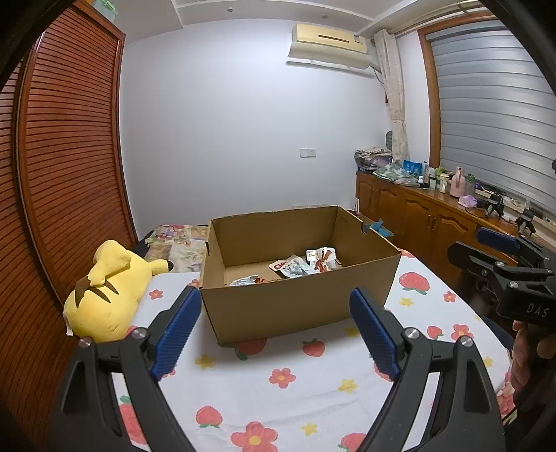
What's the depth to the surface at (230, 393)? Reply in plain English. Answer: About 0.21 m from the camera.
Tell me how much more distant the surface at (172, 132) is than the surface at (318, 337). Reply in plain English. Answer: 1.31 m.
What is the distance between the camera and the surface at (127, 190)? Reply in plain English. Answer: I'd say 1.69 m.
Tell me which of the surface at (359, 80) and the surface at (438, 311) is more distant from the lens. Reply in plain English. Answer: The farther one is the surface at (359, 80).
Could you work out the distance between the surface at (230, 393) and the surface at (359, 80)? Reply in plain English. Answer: Straight line: 2.51 m.
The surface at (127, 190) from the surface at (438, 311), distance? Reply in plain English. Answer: It's about 2.32 m.
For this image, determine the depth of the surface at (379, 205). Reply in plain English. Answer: 1.82 m.
